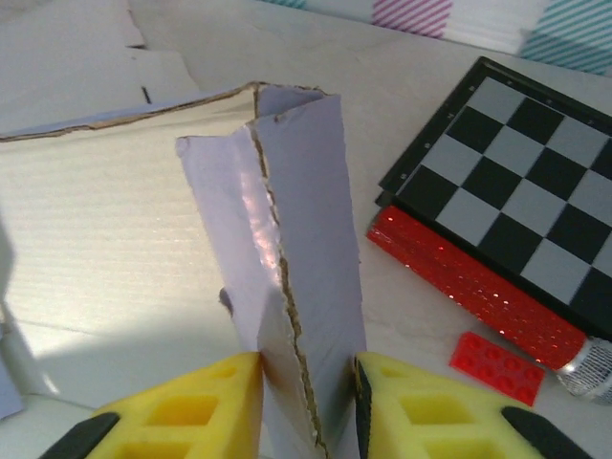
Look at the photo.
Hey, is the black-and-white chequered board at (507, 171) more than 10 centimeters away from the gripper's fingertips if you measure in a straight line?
yes
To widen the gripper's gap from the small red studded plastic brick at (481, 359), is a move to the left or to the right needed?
left
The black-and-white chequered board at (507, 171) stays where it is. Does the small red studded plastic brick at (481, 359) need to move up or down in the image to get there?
up
